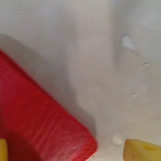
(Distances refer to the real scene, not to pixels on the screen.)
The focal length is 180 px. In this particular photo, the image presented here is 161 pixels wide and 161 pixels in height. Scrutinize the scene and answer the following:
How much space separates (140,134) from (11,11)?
98 millimetres

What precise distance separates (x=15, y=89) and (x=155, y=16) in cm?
8.0

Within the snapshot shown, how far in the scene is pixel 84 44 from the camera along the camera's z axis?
9.6 centimetres

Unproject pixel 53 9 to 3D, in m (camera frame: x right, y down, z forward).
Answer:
(-0.014, -0.036, 0.092)

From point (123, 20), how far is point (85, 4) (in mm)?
21

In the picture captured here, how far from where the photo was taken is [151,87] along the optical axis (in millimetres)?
100

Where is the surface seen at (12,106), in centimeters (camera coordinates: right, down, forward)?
(-3.6, 1.4, 9.4)

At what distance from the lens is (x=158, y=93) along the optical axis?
101mm

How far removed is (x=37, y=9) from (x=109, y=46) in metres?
0.042

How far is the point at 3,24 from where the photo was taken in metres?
0.093

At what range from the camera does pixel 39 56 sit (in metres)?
0.097

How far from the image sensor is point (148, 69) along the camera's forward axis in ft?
0.323

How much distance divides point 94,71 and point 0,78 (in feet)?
0.163

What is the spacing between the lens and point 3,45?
0.095m

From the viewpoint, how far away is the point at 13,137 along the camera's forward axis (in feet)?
0.318

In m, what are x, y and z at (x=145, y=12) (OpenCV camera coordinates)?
(0.032, -0.034, 0.092)

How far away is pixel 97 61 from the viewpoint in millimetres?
97

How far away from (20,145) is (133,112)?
0.065 metres
